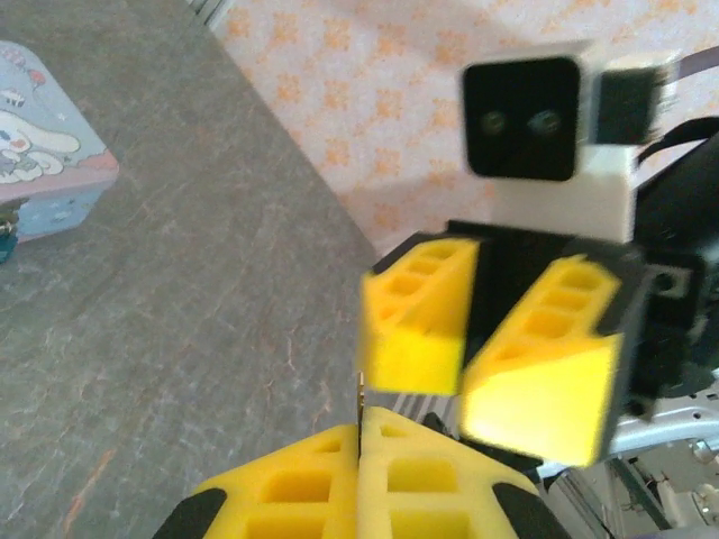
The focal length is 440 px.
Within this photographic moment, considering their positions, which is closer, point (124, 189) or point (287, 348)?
point (124, 189)

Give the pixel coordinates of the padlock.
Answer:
(6,230)

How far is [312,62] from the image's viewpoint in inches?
29.40

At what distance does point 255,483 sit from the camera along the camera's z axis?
0.218ft

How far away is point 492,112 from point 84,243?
36.0 centimetres

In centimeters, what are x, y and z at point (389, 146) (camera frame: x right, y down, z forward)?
(5.9, -20.9, 74.4)

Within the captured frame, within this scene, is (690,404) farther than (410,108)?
No

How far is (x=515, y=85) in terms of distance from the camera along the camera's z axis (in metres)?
0.146

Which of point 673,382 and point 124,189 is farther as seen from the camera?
point 124,189

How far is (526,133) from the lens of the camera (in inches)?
5.92

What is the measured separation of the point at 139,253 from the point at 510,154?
0.364 m

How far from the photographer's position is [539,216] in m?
0.165

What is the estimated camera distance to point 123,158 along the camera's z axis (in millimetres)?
458

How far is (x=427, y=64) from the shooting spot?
26.75 inches

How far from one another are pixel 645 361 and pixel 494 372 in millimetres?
83

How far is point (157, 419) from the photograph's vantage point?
345 millimetres

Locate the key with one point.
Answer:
[360,395]

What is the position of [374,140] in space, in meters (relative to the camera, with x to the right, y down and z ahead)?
(0.035, -0.220, 0.751)

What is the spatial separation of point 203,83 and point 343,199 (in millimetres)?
296
